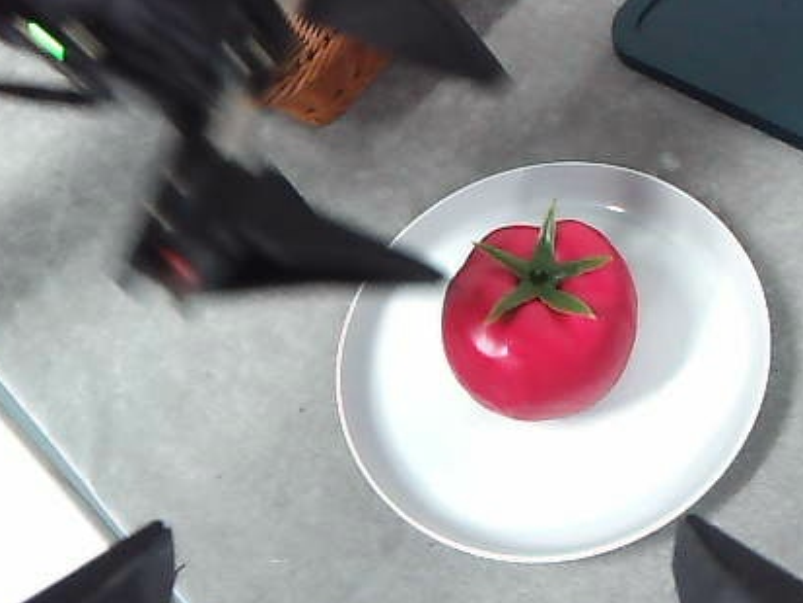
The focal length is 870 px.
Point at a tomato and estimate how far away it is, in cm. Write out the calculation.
Pixel: (539, 318)
Endpoints: (494, 411), (587, 225)
Size in pixels = √((587 - 494)² + (411 - 225)²) = 208 px
True size ≈ 8.2 cm
Distance = focal length · true size / size in pixels = 870 · 8.2 / 208 = 34.3 cm
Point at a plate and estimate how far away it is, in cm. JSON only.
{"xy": [642, 477], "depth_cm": 34.9}
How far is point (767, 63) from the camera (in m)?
0.41
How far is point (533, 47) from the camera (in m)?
0.47
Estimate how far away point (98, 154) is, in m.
0.55
